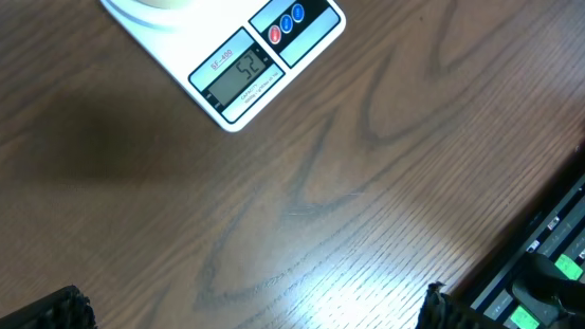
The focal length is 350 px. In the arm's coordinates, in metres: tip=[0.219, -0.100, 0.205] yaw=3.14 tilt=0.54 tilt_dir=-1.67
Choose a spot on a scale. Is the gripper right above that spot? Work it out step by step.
Scale: pixel (235, 47)
Where the gripper would land: (242, 248)
Error right in the picture ≈ -0.008 m
Error up in the picture ≈ 0.174 m
Picture right, in the arm's axes = (cos(yaw), sin(yaw)) = (cos(3.14), sin(3.14)) = (-1.000, 0.002)
Picture up, in the arm's axes = (-sin(yaw), cos(yaw)) = (-0.002, -1.000)
Move = error right · picture right + error up · picture up = -0.008 · (-1.000, 0.002) + 0.174 · (-0.002, -1.000) = (0.008, -0.174) m
New position = tip + move = (0.219, -0.100) + (0.008, -0.174) = (0.227, -0.274) m
Distance to move = √(0.008² + (-0.174)²) = 0.174 m
Lined up (within 0.02 m)? 0.174 ≥ 0.02, so no
